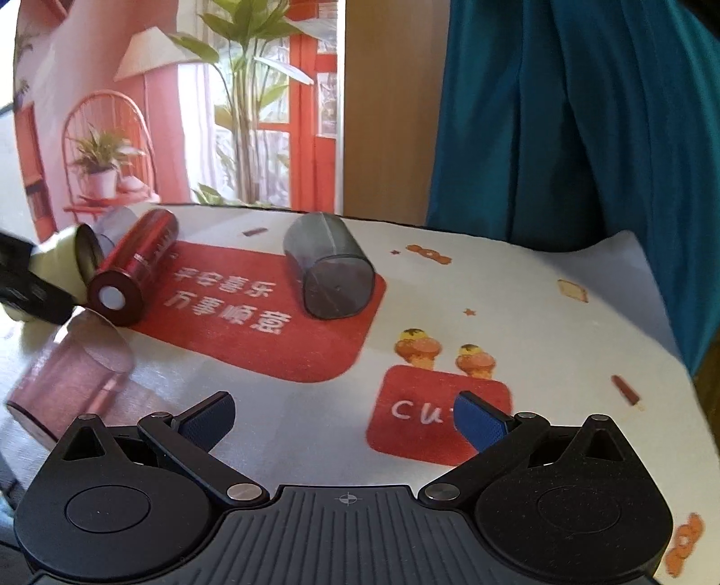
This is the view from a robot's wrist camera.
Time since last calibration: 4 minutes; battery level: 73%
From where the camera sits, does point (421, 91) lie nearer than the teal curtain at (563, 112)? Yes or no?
no
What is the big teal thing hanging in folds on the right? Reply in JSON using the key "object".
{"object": "curtain"}
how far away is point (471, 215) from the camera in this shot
In camera coordinates, point (471, 215) has a depth of 0.464 metres.
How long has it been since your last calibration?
It has been 4 minutes since my last calibration.
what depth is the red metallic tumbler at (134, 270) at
Looking through the camera, the red metallic tumbler at (134, 270) is about 0.269 metres away.
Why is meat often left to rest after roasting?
So it keeps its juices
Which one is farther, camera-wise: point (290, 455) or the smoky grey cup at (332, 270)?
Looking at point (290, 455) and the smoky grey cup at (332, 270), the one further back is the smoky grey cup at (332, 270).
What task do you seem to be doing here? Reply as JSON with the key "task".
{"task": "picking up or sorting items on a table"}
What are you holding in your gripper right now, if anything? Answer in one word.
Nothing
